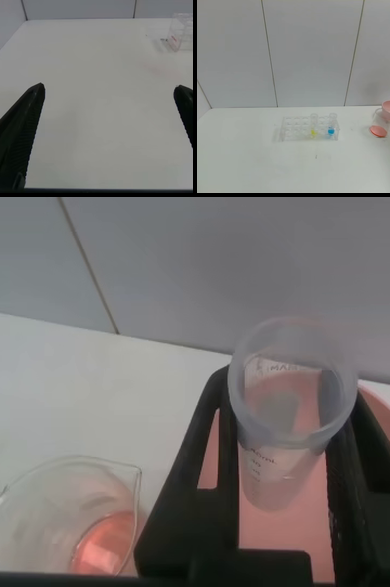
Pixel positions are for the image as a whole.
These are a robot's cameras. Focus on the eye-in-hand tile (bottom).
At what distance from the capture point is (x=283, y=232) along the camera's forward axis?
24.1cm

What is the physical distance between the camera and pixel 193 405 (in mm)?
343

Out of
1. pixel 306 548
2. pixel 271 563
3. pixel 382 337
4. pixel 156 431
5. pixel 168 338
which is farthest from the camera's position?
pixel 168 338

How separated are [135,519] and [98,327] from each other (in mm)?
223

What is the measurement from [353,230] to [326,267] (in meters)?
0.034

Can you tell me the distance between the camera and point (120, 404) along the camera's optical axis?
354 millimetres

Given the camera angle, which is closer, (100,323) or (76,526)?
(76,526)

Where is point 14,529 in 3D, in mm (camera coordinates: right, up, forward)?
(-126, -97, 269)

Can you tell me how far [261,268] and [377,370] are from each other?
0.509 feet

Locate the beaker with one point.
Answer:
[68,521]

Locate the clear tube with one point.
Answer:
(287,418)

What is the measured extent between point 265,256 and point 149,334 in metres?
0.168

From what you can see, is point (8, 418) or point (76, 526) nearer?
point (76, 526)

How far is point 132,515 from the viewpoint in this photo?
289 millimetres

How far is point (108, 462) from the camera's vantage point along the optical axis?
321 mm

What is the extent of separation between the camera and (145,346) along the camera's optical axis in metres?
0.394

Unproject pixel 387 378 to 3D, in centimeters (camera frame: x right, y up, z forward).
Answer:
(19.2, 1.4, 32.6)

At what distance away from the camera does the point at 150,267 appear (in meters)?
0.310

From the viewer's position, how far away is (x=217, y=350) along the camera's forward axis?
37.5 centimetres
